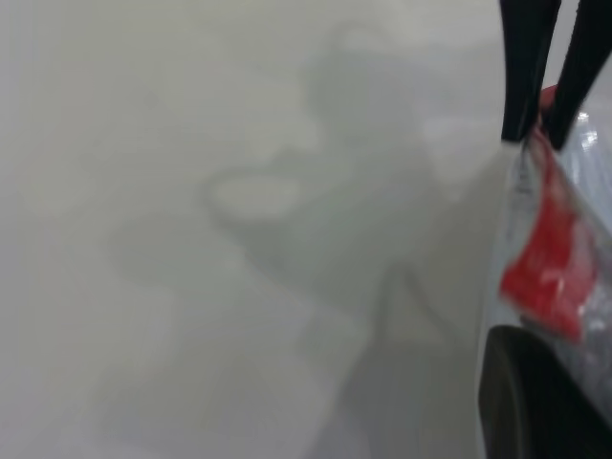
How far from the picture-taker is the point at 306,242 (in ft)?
0.958

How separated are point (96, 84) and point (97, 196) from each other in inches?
3.01

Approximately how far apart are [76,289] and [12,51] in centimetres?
16.1

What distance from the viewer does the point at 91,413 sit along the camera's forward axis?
0.233 meters

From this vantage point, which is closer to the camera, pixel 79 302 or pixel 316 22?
pixel 79 302

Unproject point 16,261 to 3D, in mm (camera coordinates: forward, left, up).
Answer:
(267, 133, -11)

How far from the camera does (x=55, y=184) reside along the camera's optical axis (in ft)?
0.958

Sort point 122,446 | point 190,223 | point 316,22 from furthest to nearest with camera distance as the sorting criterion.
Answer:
1. point 316,22
2. point 190,223
3. point 122,446

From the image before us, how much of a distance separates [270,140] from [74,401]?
163mm

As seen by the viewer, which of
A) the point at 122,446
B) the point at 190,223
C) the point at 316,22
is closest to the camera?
the point at 122,446

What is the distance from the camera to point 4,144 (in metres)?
0.300

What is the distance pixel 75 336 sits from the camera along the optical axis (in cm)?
25.2

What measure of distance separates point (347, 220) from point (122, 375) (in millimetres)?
126

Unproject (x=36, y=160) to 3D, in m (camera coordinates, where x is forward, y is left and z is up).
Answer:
(0.298, 0.139, 0.038)

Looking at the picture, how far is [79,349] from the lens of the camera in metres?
0.249

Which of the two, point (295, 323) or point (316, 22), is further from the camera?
point (316, 22)

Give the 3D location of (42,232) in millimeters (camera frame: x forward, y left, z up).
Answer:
(277, 126, 2)

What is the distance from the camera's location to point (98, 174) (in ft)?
0.978

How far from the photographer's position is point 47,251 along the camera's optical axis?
272mm

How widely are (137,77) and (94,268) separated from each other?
12.3 centimetres

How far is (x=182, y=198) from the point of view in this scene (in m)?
0.298

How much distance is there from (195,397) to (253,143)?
140 millimetres

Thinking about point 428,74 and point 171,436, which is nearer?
point 171,436
